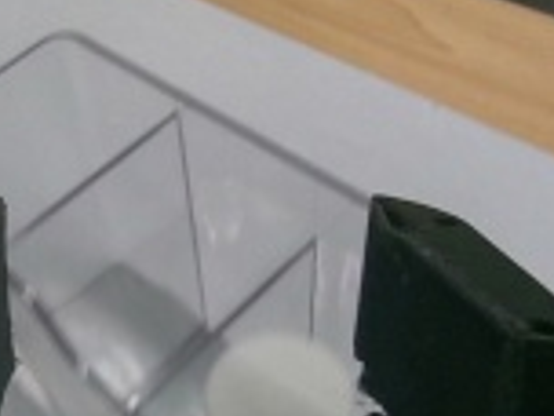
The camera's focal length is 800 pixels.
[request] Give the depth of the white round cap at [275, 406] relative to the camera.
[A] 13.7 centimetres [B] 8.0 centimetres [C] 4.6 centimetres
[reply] A
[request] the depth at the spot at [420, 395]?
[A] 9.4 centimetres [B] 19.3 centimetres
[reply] A
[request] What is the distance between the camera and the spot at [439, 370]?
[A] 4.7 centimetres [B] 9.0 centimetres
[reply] B
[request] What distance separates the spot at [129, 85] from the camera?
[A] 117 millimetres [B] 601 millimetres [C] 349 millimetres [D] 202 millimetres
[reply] D
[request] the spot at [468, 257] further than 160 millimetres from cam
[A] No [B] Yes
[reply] A
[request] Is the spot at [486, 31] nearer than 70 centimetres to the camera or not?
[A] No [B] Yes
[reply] B
